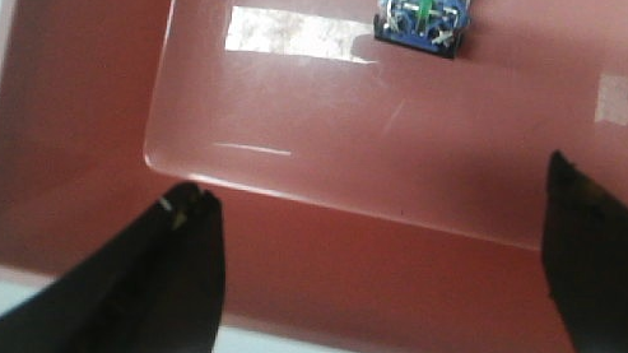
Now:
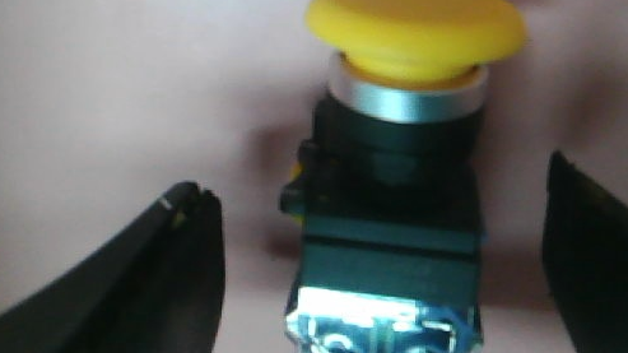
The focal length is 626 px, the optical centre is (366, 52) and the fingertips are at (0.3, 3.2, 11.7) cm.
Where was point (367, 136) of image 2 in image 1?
out of view
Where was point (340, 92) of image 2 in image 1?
out of view
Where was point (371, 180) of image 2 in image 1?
out of view
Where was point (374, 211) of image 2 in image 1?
out of view
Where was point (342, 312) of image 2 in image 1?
out of view
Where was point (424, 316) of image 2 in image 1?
[445, 4]
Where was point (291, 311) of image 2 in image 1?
out of view
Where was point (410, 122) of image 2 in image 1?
out of view
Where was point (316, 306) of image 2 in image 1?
out of view
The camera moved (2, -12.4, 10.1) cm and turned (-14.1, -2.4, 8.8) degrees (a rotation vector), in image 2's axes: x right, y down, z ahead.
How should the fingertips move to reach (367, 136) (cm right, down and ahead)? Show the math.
Match in image 1: out of view, so can't triangulate
Depth ~ 10.3 cm
Right of the camera = (x - centre x) * depth / focal length = (367 - 366) * 10.3 / 626 = 0.0 cm
Down from the camera = (y - centre y) * depth / focal length = (136 - 52) * 10.3 / 626 = 1.4 cm
From the fingertips = (right, down, depth) - fingertips = (0.0, 1.4, 10.3) - (0.3, 3.2, 11.7) = (-0.3, -1.8, -1.4) cm
Is that point where the fingertips would close? no
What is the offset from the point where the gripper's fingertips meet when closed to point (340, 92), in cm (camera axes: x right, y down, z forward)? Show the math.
Match in image 1: out of view, so can't triangulate
Depth ~ 10.6 cm
Right of the camera = (x - centre x) * depth / focal length = (340 - 366) * 10.6 / 626 = -0.4 cm
Down from the camera = (y - centre y) * depth / focal length = (92 - 52) * 10.6 / 626 = 0.7 cm
From the fingertips = (right, down, depth) - fingertips = (-0.4, 0.7, 10.6) - (0.3, 3.2, 11.7) = (-0.7, -2.5, -1.1) cm
Is that point where the fingertips would close? no
